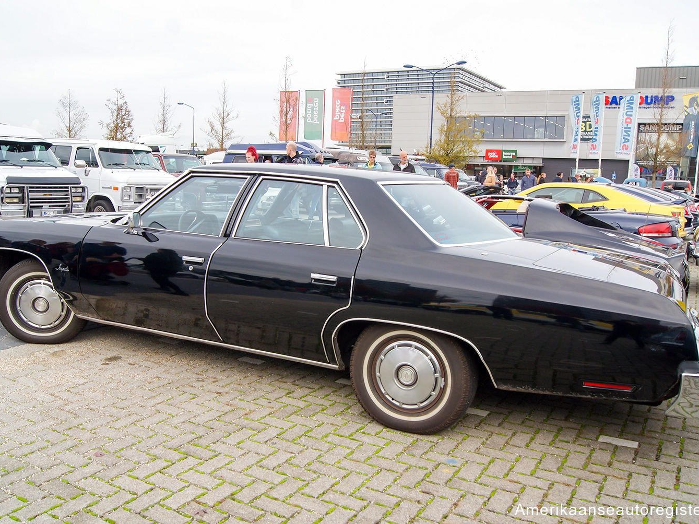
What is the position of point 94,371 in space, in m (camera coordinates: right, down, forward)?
(-1.88, 0.81, 4.40)

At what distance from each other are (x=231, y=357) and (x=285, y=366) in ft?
1.62

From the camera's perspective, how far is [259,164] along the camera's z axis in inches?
179

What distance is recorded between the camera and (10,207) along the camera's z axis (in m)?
11.8

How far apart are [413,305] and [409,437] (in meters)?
0.80

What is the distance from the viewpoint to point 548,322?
10.3 feet

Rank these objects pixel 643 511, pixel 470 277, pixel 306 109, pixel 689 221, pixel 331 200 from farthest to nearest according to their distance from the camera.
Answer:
1. pixel 306 109
2. pixel 689 221
3. pixel 331 200
4. pixel 470 277
5. pixel 643 511

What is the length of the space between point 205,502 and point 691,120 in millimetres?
38289

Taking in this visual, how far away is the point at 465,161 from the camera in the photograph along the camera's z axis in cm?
4692

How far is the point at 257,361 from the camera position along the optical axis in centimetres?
478

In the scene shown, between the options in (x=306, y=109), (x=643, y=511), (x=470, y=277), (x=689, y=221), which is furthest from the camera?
(x=306, y=109)

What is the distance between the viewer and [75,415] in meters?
3.62

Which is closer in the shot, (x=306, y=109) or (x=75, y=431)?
(x=75, y=431)

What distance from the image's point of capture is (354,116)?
66519 millimetres

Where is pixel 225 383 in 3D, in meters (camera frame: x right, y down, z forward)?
(-0.88, 0.87, 4.26)

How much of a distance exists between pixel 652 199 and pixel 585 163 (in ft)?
176

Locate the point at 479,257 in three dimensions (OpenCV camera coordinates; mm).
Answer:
(750, -29, 3489)

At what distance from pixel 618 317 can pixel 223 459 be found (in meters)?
2.16

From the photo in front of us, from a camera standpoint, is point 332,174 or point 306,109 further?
point 306,109

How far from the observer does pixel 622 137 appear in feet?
96.7

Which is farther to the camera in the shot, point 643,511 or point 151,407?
point 151,407

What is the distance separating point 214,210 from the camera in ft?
14.1

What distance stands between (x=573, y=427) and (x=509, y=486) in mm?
967
